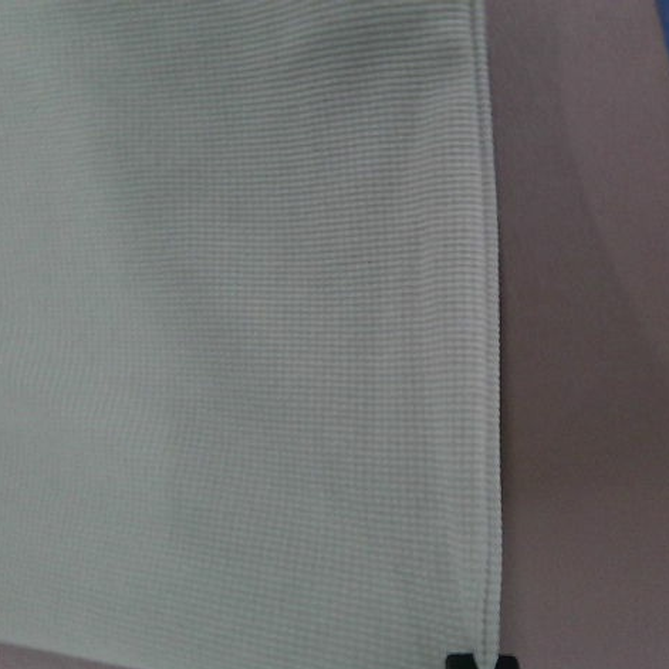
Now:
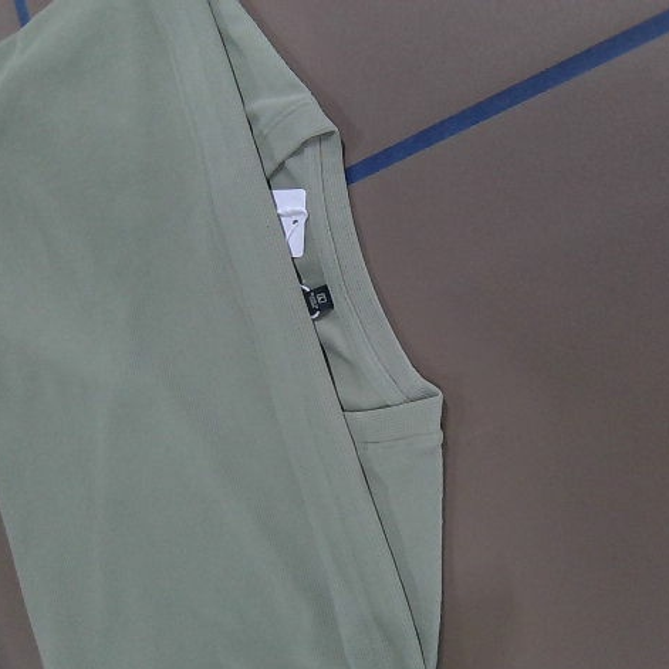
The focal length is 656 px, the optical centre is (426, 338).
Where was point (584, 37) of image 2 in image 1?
out of view
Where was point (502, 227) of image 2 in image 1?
out of view
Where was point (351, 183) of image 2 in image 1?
out of view
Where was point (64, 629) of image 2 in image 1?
out of view
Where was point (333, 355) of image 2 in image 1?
out of view
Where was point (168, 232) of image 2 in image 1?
out of view
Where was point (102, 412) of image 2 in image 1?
out of view
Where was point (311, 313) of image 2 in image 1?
out of view
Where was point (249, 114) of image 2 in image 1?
out of view
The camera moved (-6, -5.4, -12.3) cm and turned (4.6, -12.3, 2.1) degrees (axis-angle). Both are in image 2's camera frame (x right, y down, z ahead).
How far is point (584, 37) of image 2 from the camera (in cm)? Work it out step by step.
Match in image 1: out of view, so can't triangulate
Depth by eye ~ 32.3 cm
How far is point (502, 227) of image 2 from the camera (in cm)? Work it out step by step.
Match in image 1: out of view, so can't triangulate
Depth by eye ~ 34.0 cm
